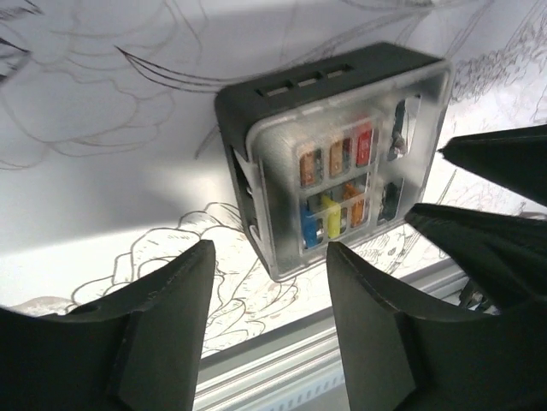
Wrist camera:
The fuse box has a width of 95 mm.
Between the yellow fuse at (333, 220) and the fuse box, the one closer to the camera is the fuse box.
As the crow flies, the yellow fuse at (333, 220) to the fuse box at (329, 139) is 42 mm.
